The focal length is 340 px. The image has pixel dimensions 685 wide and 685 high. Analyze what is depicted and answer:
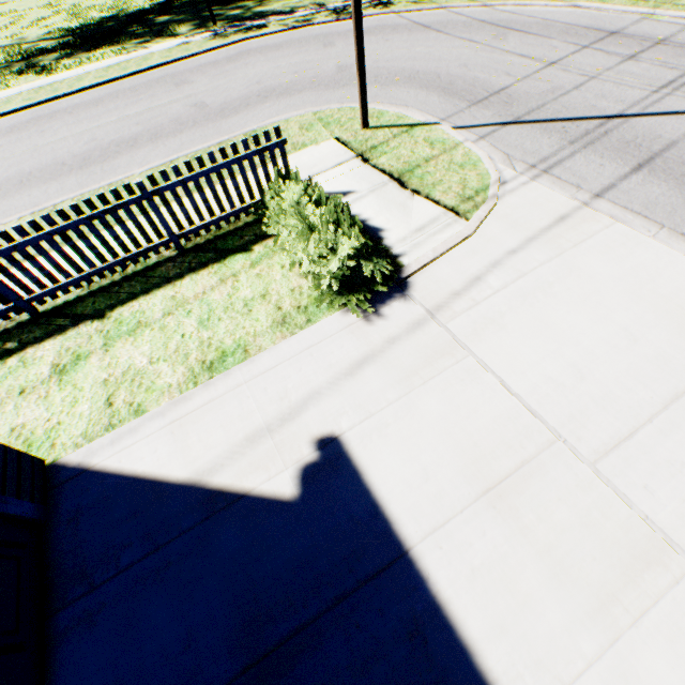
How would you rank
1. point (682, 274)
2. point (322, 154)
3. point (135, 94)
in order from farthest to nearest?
point (135, 94), point (322, 154), point (682, 274)

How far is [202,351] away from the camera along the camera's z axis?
4711mm

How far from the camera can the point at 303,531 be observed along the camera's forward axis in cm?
325

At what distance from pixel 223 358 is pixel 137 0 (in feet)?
115

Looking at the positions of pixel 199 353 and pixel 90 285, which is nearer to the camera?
pixel 199 353

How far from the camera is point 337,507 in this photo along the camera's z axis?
3.33 metres

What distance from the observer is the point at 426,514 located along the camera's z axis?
126 inches

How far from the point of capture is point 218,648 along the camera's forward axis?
282cm

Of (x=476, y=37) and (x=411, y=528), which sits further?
(x=476, y=37)

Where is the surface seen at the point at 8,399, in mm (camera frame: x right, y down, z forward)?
(-4539, 777, 4648)

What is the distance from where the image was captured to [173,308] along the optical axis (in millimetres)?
5289

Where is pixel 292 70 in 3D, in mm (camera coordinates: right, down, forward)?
(-1630, -8922, 11219)

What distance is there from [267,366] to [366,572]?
2511 mm

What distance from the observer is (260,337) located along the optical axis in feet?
15.5

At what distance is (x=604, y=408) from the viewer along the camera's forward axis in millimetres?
3545

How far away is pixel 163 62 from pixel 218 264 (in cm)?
1342

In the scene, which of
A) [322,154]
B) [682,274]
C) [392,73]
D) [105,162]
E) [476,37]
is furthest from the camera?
[476,37]

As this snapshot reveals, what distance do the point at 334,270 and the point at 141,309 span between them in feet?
10.5

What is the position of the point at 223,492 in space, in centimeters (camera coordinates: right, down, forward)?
(-124, 156, 355)

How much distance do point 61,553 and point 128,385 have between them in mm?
1897

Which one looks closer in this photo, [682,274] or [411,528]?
[411,528]

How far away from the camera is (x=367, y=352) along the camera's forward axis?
14.3 feet

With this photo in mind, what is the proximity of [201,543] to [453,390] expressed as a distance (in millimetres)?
3025
